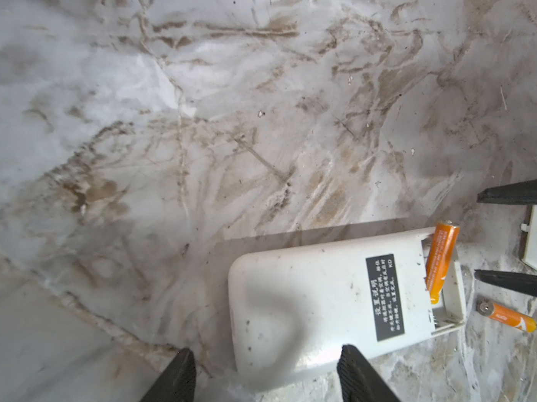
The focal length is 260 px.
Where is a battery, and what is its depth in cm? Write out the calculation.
Location: (446, 229)
Edge pixels: (429, 293), (449, 221)
Size in the image = sqrt((449 - 429)^2 + (293 - 221)^2) = 75 px
Real size ≈ 3.8 cm
Depth = focal length * real size / size in the image = 260 * 3.8 / 75 = 13.2 cm
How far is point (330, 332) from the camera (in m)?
0.12
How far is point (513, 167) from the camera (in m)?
0.20
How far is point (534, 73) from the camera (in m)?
0.22
